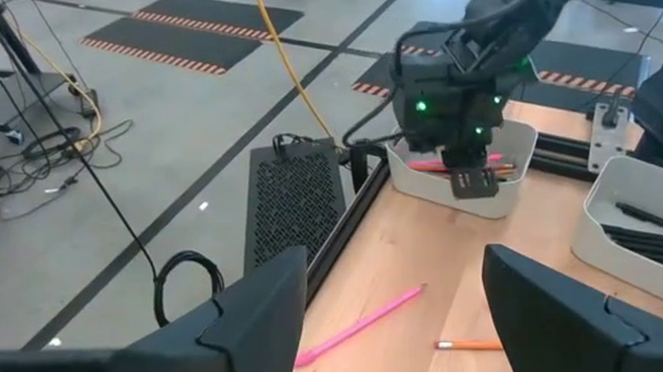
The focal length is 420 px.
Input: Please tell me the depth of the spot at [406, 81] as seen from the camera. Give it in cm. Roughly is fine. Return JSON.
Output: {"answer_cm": 42}
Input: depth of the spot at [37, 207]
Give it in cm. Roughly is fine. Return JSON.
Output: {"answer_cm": 201}
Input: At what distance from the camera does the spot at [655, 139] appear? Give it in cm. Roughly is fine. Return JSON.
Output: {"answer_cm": 53}
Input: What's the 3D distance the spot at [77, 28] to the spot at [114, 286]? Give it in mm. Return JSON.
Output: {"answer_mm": 2801}
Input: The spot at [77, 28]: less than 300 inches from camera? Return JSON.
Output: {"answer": true}
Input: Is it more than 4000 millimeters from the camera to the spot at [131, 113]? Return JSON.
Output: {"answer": false}
